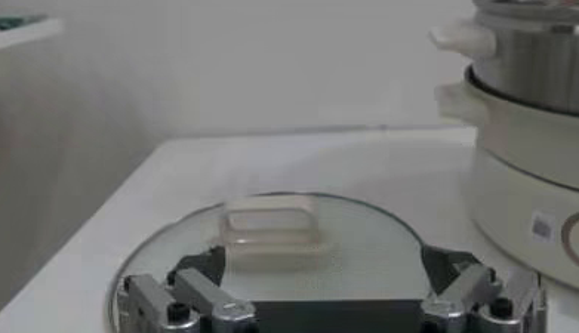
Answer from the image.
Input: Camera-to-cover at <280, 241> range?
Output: 42.9 cm
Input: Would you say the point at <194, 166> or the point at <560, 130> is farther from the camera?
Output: The point at <194, 166>
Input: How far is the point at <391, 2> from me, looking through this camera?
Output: 69.9 cm
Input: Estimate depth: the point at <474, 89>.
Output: 42.1 cm
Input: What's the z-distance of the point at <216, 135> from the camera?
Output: 81.1 cm
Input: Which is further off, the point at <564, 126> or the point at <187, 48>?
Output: The point at <187, 48>
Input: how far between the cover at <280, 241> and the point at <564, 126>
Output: 24.0 cm
